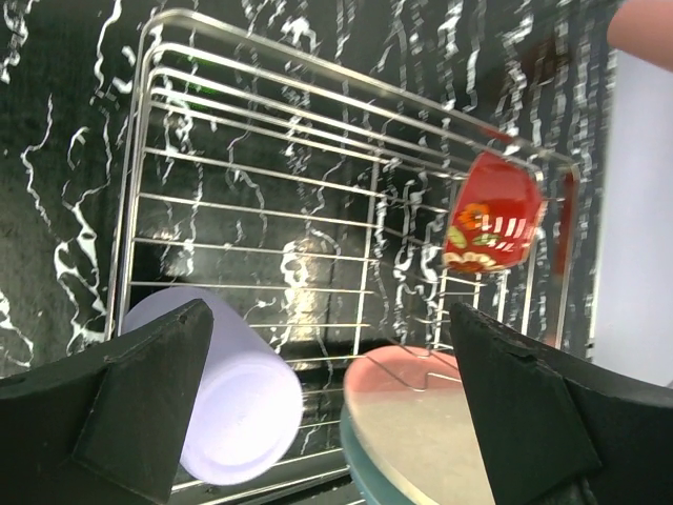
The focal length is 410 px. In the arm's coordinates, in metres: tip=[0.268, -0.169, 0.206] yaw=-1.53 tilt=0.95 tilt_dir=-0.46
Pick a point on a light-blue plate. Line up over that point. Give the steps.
Light-blue plate: at (374, 488)
Where the gripper would land: (190, 263)
Error right in the picture ≈ 0.088 m
Error up in the picture ≈ -0.145 m
Picture right, in the arm's axes = (cos(yaw), sin(yaw)) = (cos(-1.53), sin(-1.53)) = (0.041, -0.999)
Picture up, in the arm's axes = (-sin(yaw), cos(yaw)) = (0.999, 0.041)
Move = error right × picture right + error up × picture up = 0.088 × (0.041, -0.999) + (-0.145) × (0.999, 0.041) = (-0.141, -0.094) m
Target = tip + move = (0.268, -0.169) + (-0.141, -0.094) = (0.127, -0.263) m
Distance to move = √((-0.141)² + (-0.094)²) = 0.169 m
Lined up before the move (within 0.02 m)? 0.169 ≥ 0.02, so no
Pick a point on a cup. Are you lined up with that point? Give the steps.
Cup: at (248, 405)
Where the gripper would land: (190, 263)
Error right in the picture ≈ -0.014 m, ignoring height (the point only appears right of the landing spot because of the viewpoint)
Error up in the picture ≈ -0.049 m
Picture right, in the arm's axes = (cos(yaw), sin(yaw)) = (cos(-1.53), sin(-1.53)) = (0.041, -0.999)
Picture up, in the arm's axes = (-sin(yaw), cos(yaw)) = (0.999, 0.041)
Move = error right × picture right + error up × picture up = -0.014 × (0.041, -0.999) + (-0.049) × (0.999, 0.041) = (-0.050, 0.012) m
Target = tip + move = (0.268, -0.169) + (-0.050, 0.012) = (0.218, -0.157) m
Distance to move = √((-0.050)² + 0.012²) = 0.051 m
Lined up (within 0.02 m)? 0.051 ≥ 0.02, so no
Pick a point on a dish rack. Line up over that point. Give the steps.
Dish rack: at (290, 183)
Where the gripper would land: (190, 263)
Error right in the picture ≈ 0.085 m
Error up in the picture ≈ 0.067 m
Picture right, in the arm's axes = (cos(yaw), sin(yaw)) = (cos(-1.53), sin(-1.53)) = (0.041, -0.999)
Picture up, in the arm's axes = (-sin(yaw), cos(yaw)) = (0.999, 0.041)
Move = error right × picture right + error up × picture up = 0.085 × (0.041, -0.999) + 0.067 × (0.999, 0.041) = (0.070, -0.082) m
Target = tip + move = (0.268, -0.169) + (0.070, -0.082) = (0.338, -0.251) m
Distance to move = √(0.070² + (-0.082)²) = 0.108 m
Lined up before the move (within 0.02 m)? 0.108 ≥ 0.02, so no
